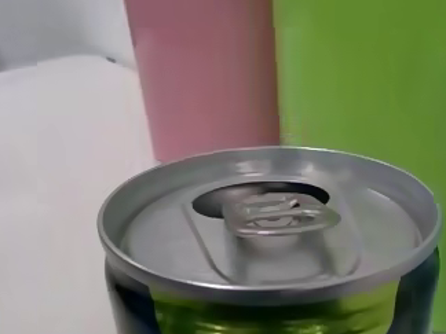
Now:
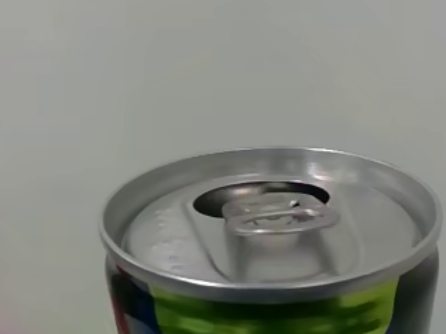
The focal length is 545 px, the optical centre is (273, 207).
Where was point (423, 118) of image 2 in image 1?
out of view
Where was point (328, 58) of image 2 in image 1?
out of view
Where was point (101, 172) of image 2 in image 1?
out of view
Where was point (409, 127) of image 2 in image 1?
out of view
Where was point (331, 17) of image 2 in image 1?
out of view
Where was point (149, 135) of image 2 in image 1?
out of view
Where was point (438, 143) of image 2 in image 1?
out of view
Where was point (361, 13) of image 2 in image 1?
out of view
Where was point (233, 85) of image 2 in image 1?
out of view
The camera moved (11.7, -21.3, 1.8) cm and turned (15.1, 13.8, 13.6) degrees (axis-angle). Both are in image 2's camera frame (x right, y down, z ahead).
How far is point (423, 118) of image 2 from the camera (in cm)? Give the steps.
In image 1: out of view, so can't triangulate
Depth by eye ≈ 21.7 cm
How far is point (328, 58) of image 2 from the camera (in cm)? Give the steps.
In image 1: out of view, so can't triangulate
Depth by eye ≈ 22.8 cm
